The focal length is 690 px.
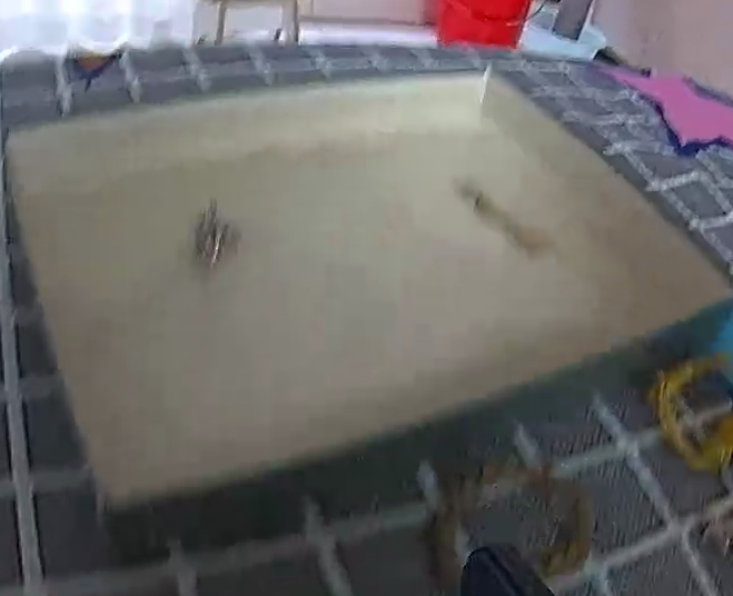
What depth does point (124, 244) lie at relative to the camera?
275 millimetres

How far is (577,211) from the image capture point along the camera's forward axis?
0.365 meters

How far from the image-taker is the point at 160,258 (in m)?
0.272

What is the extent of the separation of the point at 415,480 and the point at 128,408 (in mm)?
99

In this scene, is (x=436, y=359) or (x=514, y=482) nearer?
(x=514, y=482)

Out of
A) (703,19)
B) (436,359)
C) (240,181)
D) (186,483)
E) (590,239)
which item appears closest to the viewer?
(186,483)

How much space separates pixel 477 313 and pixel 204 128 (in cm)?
16.1

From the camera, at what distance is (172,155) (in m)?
0.324

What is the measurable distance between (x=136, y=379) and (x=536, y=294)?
6.97 inches

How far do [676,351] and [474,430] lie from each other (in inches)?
4.87

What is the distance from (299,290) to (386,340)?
0.133 feet

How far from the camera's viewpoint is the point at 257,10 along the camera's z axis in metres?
1.755

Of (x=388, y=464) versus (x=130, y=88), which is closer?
(x=388, y=464)

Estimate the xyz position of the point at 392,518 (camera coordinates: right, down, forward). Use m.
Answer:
(0.010, 0.068, 0.209)

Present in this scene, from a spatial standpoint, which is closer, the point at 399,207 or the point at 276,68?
the point at 399,207

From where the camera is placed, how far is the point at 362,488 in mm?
213

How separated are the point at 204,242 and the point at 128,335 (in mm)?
59

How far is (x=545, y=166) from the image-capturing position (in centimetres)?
39.0

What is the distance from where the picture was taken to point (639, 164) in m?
0.434

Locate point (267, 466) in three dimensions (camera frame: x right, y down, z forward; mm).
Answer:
(-25, 44, 174)

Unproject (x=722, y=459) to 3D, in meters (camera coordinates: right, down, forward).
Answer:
(0.152, 0.061, 0.252)

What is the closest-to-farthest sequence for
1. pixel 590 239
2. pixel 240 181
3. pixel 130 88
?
pixel 240 181 → pixel 590 239 → pixel 130 88

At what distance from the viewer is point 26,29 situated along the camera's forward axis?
160.1 centimetres
